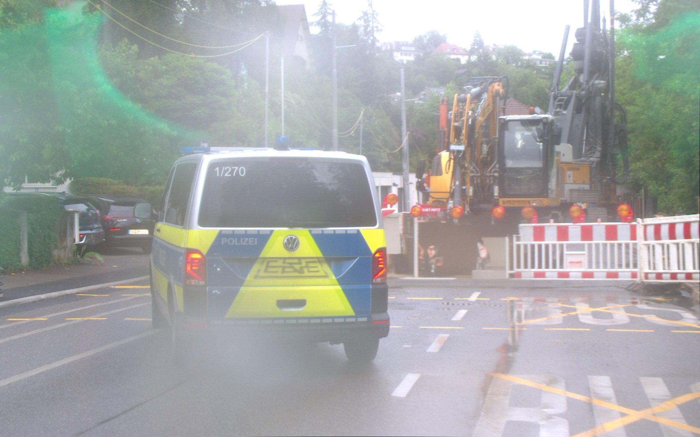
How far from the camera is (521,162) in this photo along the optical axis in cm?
2529

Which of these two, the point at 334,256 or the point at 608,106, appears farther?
the point at 608,106

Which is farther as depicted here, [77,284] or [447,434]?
[77,284]

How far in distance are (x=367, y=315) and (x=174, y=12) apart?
1336 inches

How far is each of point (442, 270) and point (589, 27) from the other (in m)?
31.3

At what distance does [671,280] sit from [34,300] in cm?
947

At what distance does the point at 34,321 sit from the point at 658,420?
29.2 ft

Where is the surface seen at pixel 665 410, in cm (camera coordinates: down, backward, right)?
(141, -900, 229)

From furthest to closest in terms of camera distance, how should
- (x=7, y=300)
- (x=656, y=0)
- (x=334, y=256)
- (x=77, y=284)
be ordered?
(x=656, y=0) → (x=77, y=284) → (x=7, y=300) → (x=334, y=256)

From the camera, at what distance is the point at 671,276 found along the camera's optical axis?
62.4ft

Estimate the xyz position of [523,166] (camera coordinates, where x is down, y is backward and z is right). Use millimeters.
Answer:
(-964, -25248, 3547)

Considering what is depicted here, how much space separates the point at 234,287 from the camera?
1007 cm

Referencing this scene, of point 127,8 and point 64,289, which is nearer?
point 64,289

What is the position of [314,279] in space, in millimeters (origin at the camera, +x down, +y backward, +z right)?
(533, -10165, -268)

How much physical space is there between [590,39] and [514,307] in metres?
35.1

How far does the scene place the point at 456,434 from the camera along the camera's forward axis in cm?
821

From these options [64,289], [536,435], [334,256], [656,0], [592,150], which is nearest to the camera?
[536,435]

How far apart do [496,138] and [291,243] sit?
1658 cm

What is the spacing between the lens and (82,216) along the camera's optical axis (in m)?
26.1

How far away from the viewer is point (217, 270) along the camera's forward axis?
32.9 ft

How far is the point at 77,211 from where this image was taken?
2603 cm

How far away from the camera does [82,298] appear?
744 inches

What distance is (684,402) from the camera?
9610 millimetres
